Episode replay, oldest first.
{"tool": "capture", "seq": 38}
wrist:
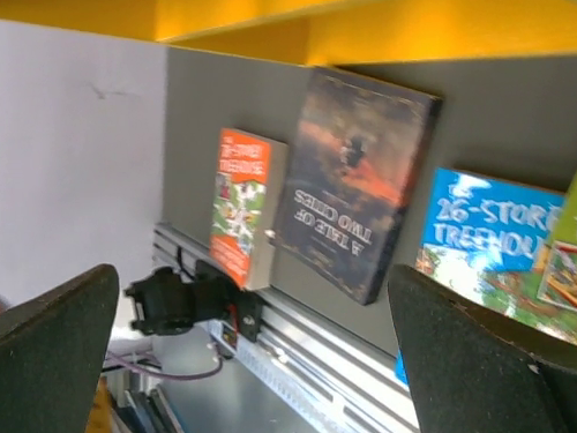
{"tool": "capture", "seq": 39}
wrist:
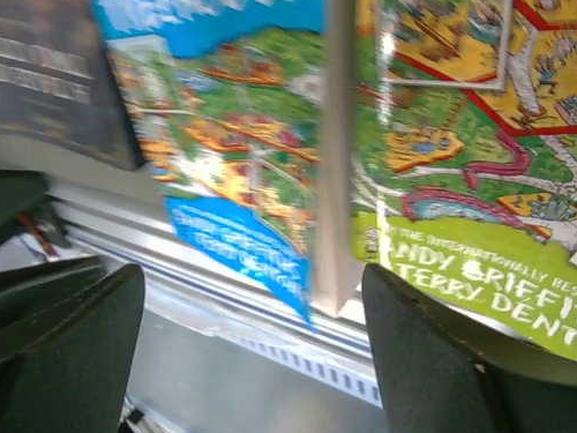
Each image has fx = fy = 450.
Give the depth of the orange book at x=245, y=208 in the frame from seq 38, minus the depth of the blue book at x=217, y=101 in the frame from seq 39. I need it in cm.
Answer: 40.8cm
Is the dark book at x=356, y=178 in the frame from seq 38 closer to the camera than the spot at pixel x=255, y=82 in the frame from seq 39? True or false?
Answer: false
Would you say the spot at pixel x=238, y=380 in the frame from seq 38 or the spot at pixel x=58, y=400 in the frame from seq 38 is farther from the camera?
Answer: the spot at pixel x=238, y=380 in the frame from seq 38
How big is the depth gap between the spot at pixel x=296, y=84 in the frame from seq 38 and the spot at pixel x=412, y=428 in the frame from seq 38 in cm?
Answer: 10.4cm
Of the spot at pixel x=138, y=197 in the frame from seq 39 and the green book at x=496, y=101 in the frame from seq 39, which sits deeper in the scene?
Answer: the spot at pixel x=138, y=197 in the frame from seq 39
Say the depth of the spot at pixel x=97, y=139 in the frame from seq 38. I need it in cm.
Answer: 83.4cm
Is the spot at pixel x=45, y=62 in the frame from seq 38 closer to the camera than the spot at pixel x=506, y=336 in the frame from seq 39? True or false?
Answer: false
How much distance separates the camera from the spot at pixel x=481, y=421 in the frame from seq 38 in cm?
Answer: 9.1cm
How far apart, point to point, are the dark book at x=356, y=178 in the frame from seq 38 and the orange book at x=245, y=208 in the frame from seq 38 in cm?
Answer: 20.4cm
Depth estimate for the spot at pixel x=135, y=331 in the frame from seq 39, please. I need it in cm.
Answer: 13.4cm
